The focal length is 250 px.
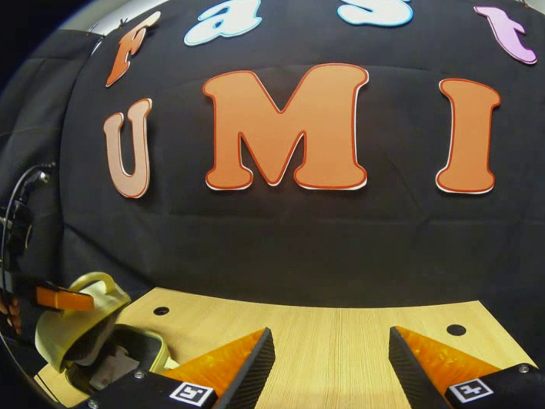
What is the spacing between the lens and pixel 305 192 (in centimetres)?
52.8

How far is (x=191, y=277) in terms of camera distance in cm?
70.7

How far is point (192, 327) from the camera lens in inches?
22.55

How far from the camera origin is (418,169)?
1.466 ft

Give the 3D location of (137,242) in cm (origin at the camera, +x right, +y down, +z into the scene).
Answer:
(-45.4, 12.4, 72.2)

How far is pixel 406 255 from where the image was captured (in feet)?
1.658

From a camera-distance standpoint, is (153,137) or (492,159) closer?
(492,159)

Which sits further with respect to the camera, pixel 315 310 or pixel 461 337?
pixel 315 310

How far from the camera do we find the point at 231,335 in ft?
1.758

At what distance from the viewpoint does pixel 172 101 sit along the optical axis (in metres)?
0.569

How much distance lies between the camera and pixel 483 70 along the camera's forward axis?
33.8cm

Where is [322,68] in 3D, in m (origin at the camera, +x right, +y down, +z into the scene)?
(0.088, -0.335, 0.450)

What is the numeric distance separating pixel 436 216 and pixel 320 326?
0.417 metres

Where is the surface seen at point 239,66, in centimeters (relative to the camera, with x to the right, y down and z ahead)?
(-9.9, -37.1, 50.3)

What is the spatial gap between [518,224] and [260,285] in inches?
28.57

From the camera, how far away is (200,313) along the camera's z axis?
2.093ft

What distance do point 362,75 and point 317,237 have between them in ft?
1.386

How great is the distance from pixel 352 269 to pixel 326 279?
76 mm

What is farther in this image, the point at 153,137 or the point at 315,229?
the point at 153,137

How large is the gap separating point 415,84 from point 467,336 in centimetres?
68.0

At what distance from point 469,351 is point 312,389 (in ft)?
1.190
